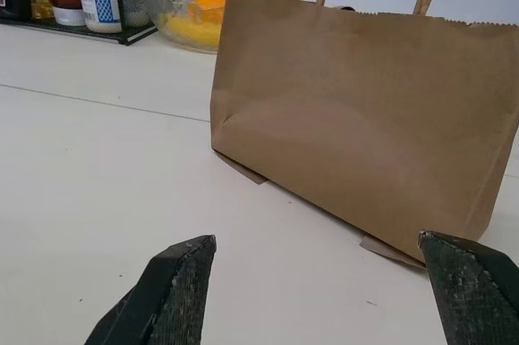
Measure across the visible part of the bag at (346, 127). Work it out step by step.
Real size ≈ 21.6 cm
Edges: (211, 112), (510, 147)
Size in pixels = √((510 − 211)² + (147 − 112)²) = 301 px
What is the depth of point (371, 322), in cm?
17.8
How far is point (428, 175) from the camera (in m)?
0.21
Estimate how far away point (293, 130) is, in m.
0.25
